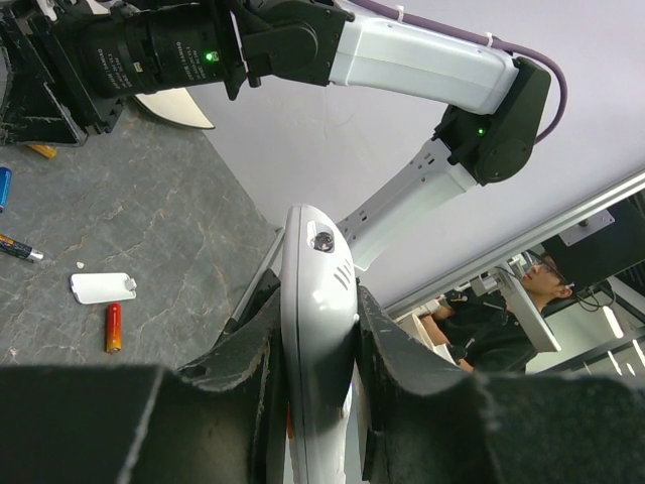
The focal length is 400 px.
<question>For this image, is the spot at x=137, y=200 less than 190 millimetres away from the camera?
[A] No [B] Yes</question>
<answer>[A]</answer>
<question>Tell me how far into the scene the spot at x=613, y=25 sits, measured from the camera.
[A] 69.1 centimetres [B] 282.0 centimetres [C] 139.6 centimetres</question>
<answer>[A]</answer>
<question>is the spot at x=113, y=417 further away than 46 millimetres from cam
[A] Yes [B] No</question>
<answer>[B]</answer>
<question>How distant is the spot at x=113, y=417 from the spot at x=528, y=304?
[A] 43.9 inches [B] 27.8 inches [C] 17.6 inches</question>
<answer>[A]</answer>
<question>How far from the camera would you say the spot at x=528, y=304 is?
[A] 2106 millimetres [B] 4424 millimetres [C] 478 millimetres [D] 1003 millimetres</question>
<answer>[D]</answer>
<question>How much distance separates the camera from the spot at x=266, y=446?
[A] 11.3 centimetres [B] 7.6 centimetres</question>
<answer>[B]</answer>
